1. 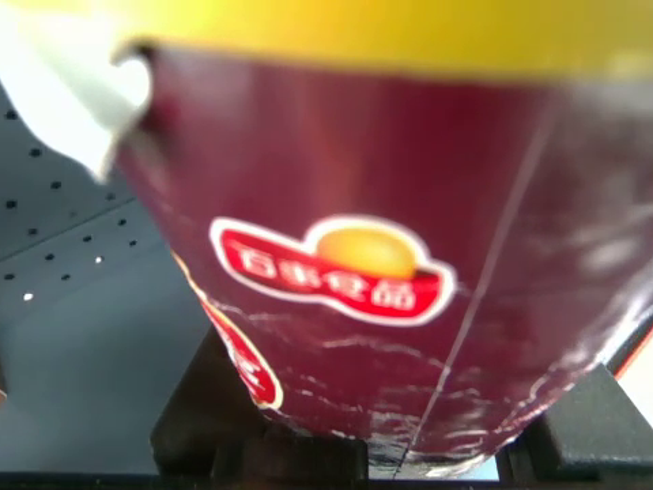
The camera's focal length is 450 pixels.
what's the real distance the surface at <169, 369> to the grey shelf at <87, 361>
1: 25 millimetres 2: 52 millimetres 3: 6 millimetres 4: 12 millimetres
2
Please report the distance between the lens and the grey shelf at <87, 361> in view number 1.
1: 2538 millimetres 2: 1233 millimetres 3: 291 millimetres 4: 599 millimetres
3
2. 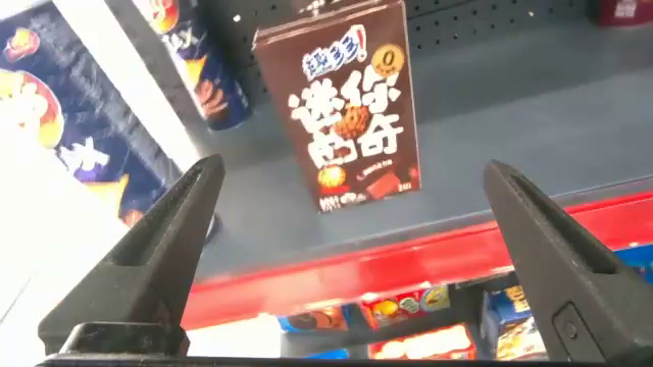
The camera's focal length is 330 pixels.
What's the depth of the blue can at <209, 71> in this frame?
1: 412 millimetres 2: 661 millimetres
1
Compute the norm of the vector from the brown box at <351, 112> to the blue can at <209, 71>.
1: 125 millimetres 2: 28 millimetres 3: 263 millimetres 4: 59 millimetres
3
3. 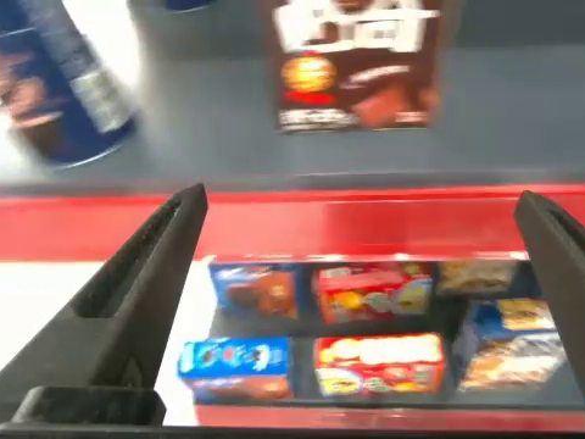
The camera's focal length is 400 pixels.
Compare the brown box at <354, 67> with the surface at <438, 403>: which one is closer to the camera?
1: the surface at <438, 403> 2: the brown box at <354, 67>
2
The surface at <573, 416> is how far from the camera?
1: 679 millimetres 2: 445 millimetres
2
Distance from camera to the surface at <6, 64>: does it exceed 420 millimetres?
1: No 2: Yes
1
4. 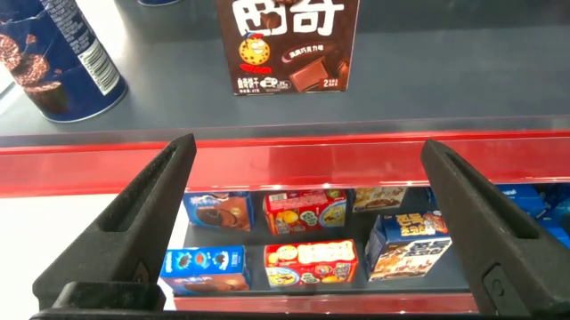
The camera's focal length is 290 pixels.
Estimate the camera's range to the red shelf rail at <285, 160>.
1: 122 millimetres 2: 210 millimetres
2
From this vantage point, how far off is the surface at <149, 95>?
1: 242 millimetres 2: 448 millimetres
1
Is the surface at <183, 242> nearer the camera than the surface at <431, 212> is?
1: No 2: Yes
1
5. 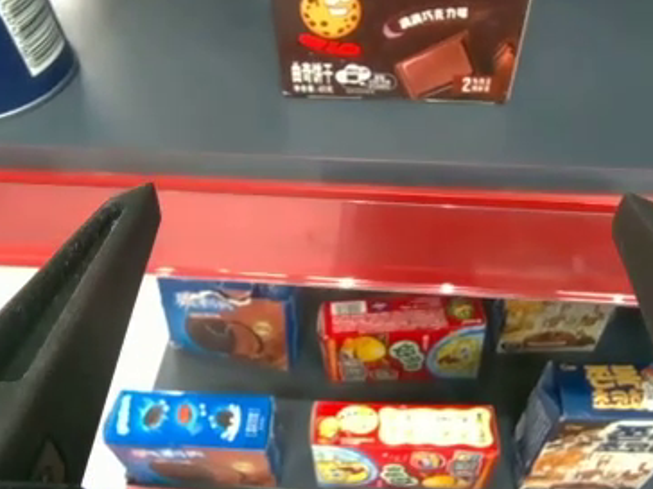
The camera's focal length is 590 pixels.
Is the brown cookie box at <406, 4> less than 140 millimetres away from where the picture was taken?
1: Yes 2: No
2
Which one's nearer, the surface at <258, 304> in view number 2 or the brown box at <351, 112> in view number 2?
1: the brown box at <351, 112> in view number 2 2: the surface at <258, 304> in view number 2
1
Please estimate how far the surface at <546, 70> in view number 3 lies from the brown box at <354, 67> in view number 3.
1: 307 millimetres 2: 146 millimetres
2
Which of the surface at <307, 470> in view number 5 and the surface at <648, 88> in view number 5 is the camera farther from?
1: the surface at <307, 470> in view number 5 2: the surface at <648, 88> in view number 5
1
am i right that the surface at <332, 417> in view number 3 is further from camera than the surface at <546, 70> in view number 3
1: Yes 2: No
1
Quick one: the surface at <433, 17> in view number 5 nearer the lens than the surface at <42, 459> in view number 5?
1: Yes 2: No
2
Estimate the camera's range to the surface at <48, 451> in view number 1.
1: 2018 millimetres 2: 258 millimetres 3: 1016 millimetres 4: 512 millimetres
2
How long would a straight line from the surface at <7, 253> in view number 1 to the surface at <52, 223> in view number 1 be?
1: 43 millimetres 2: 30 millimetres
2
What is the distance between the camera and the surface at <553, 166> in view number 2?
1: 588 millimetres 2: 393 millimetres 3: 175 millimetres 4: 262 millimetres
4
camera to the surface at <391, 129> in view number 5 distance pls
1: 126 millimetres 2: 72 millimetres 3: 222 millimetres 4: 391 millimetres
3
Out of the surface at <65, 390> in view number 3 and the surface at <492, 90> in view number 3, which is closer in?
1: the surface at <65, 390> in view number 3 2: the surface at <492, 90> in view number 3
1
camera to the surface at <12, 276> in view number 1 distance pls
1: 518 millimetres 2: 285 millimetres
2
